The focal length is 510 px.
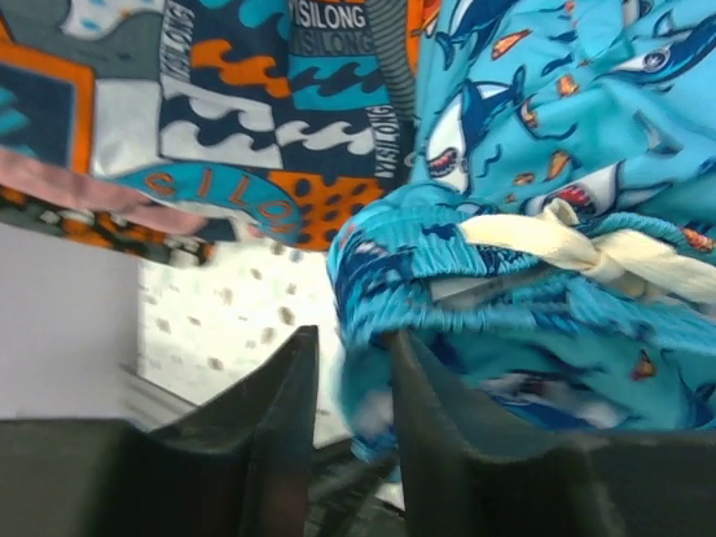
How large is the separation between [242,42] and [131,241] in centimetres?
24.2

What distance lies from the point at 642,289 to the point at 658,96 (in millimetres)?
95

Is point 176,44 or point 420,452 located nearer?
point 420,452

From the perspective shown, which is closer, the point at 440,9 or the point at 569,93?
the point at 569,93

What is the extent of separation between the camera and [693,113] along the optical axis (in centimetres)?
19.9

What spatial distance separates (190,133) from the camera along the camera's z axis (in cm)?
28.6

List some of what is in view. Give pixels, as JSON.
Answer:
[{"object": "drawstring bow", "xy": [593, 252]}]

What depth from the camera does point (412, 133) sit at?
35.8cm

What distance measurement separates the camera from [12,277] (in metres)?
0.578

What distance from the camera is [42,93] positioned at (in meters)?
0.244

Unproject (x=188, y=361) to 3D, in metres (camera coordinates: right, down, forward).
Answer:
(-0.199, 0.110, 0.594)

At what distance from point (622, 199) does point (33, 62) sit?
0.906ft

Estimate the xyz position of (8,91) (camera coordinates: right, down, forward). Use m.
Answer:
(-0.161, -0.082, 0.233)

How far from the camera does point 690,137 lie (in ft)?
0.641

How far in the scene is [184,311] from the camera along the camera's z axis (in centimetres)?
59.5

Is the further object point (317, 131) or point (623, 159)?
point (317, 131)

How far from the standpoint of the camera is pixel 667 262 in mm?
150

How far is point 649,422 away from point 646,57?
0.154 metres
